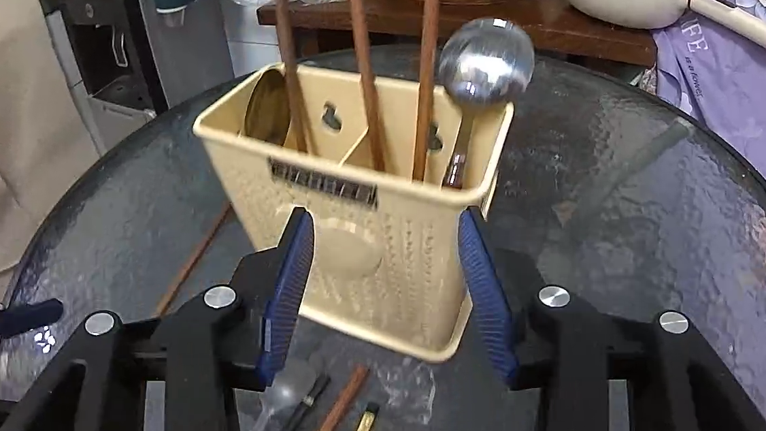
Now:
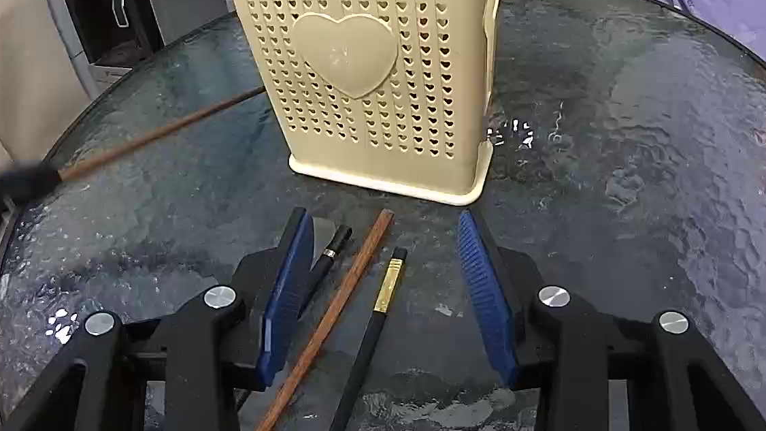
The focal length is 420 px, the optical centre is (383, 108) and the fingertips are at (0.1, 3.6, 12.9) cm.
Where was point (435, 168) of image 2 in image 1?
[414, 332]
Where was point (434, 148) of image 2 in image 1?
[413, 320]
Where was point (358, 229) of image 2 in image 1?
[337, 378]
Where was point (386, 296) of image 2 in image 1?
out of view
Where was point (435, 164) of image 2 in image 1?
[414, 329]
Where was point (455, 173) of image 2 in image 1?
[433, 337]
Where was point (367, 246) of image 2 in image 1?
[343, 398]
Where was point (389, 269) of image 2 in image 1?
[360, 425]
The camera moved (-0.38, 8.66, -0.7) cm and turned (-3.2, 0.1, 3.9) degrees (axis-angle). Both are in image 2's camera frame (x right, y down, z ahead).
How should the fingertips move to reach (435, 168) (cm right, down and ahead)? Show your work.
In image 1: (414, 332)
Lens distortion: too large to triangulate
Depth by eye ≈ 23.9 cm
Right of the camera = (x − centre x) × depth ÷ focal length = (435 − 383) × 23.9 ÷ 420 = 3.0 cm
Down from the camera = (y − centre y) × depth ÷ focal length = (168 − 108) × 23.9 ÷ 420 = 3.4 cm
From the fingertips = (right, down, depth) − fingertips = (3.0, 3.4, 23.9) − (0.1, 3.6, 12.9) = (2.9, -0.2, 11.0) cm
If I closed now, would that point be between the fingertips? no
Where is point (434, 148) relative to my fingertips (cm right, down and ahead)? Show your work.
In image 1: (413, 320)
Lens distortion: too large to triangulate
Depth by eye ≈ 22.9 cm
Right of the camera = (x − centre x) × depth ÷ focal length = (434 − 383) × 22.9 ÷ 420 = 2.8 cm
Down from the camera = (y − centre y) × depth ÷ focal length = (148 − 108) × 22.9 ÷ 420 = 2.2 cm
From the fingertips = (right, down, depth) − fingertips = (2.8, 2.2, 22.9) − (0.1, 3.6, 12.9) = (2.7, -1.4, 10.0) cm
If I closed now, would that point be between the fingertips? no
